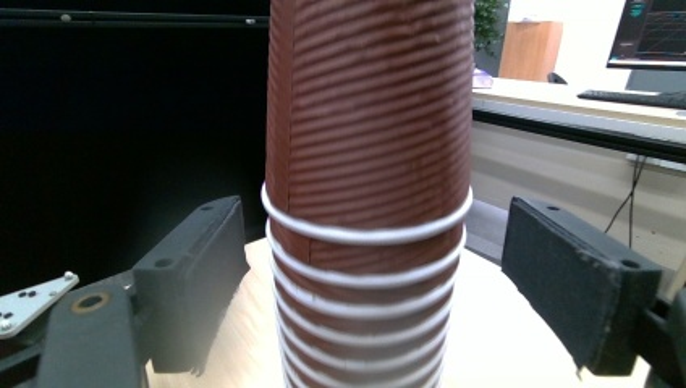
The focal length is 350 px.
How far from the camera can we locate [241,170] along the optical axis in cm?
138.5

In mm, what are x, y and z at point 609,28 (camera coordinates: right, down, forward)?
(2369, -1473, 3084)

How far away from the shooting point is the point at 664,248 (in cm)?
114.2

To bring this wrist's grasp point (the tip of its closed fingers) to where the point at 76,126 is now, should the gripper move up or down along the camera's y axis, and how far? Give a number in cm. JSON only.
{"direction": "up", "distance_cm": 20.6}

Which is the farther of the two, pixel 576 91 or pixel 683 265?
pixel 576 91

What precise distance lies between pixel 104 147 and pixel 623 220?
5.706ft

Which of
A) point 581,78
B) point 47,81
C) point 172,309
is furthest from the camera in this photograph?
point 581,78

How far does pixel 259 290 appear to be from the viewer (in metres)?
0.504

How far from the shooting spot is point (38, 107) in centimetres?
94.8

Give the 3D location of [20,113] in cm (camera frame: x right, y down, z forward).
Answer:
(-85.9, -21.5, 93.2)

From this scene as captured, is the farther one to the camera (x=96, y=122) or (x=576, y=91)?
(x=576, y=91)

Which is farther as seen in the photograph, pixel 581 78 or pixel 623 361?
pixel 581 78

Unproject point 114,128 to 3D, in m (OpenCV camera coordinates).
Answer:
(-0.703, -0.204, 1.077)

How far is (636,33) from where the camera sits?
1.328 metres

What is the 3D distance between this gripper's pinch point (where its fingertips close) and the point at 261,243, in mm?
529

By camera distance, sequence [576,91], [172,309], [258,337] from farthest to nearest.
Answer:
1. [576,91]
2. [258,337]
3. [172,309]

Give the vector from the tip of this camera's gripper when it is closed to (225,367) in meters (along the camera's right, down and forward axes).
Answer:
(-0.138, 0.184, 0.275)

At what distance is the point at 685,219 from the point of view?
108.1cm

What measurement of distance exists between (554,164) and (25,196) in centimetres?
177.3

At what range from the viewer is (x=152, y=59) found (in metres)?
1.076

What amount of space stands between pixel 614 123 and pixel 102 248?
63.94 inches

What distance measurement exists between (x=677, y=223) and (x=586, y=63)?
2836 millimetres

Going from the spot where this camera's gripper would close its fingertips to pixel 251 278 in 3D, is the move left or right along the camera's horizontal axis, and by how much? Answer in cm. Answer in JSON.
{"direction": "left", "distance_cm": 14.4}

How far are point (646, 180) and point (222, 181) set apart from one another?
1.464 metres

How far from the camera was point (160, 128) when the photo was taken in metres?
1.157

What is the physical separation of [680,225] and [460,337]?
1.135 meters

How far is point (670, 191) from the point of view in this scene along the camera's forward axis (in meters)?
1.088
